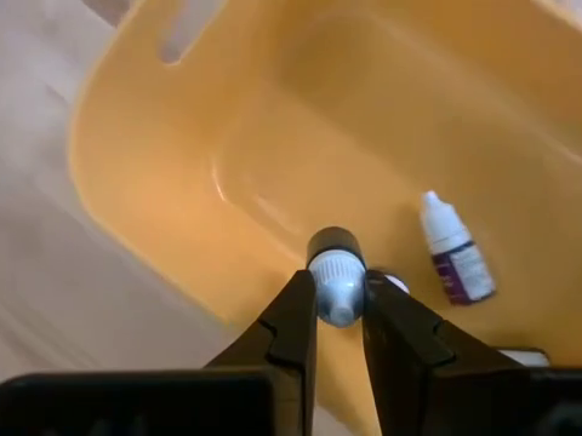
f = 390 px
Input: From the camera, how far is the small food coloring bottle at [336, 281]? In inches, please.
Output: 3.9 in
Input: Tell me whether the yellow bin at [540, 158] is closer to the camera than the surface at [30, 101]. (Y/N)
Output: Y
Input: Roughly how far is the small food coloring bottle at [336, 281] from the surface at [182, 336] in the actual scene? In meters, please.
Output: 0.118 m
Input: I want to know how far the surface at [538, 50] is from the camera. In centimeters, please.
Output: 13.6 cm
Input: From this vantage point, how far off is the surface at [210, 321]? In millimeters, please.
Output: 188 mm
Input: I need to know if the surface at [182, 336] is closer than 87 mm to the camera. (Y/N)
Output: N
